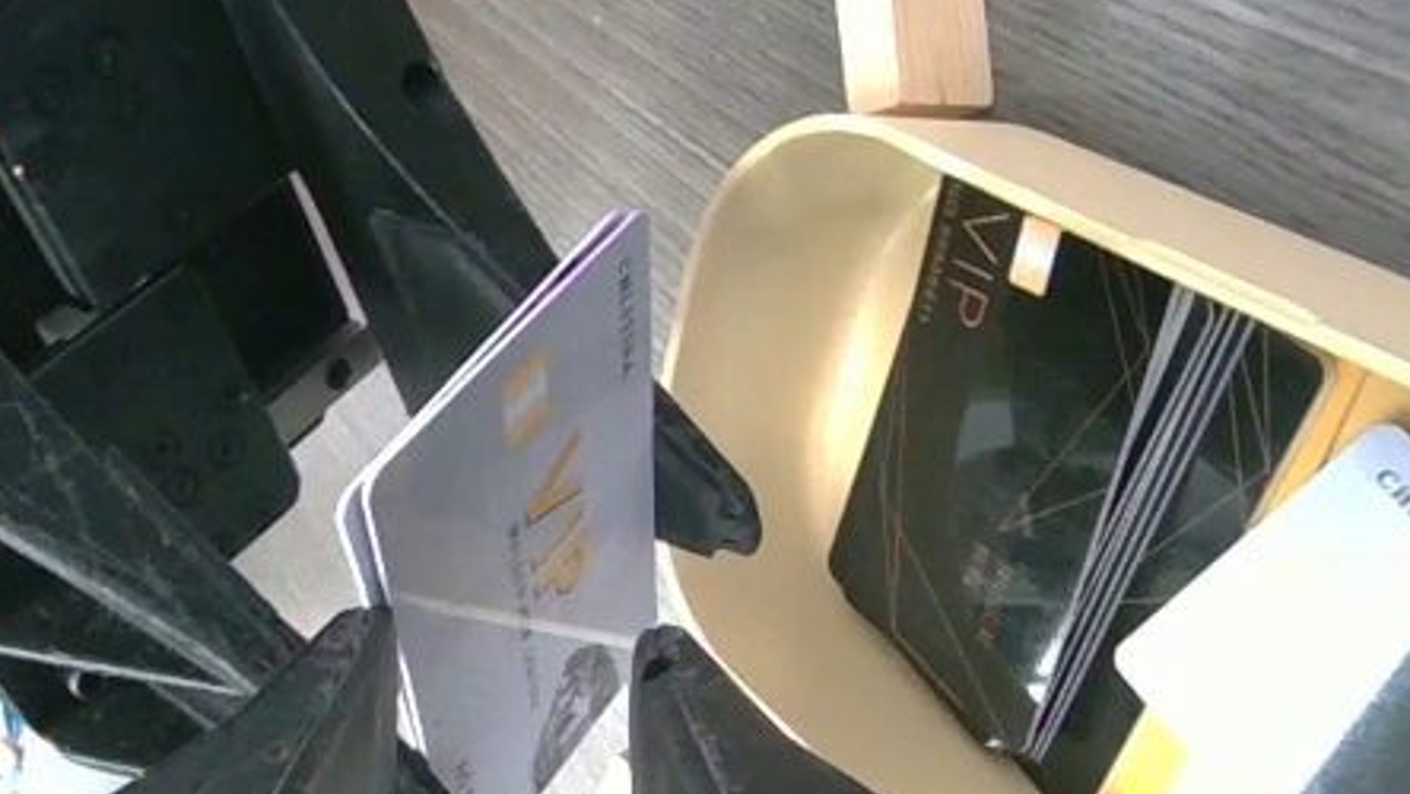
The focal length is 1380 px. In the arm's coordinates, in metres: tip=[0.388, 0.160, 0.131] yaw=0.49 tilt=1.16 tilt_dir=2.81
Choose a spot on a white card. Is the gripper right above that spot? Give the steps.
White card: at (1259, 665)
Where the gripper would land: (1097, 544)
Gap right in the image: about 0.027 m
Gap up in the image: about -0.012 m
Image right, in the arm's axes = (cos(yaw), sin(yaw)) = (cos(0.49), sin(0.49)) = (0.882, 0.471)
Image up, in the arm's axes = (-sin(yaw), cos(yaw)) = (-0.471, 0.882)
Move = gap right * image right + gap up * image up = 0.027 * (0.882, 0.471) + (-0.012) * (-0.471, 0.882) = (0.029, 0.002) m
Target = tip + move = (0.388, 0.160) + (0.029, 0.002) = (0.417, 0.162) m
Distance to move = sqrt(0.029^2 + 0.002^2) = 0.029 m
Lined up (within 0.02 m)? 0.029 >= 0.02, so no
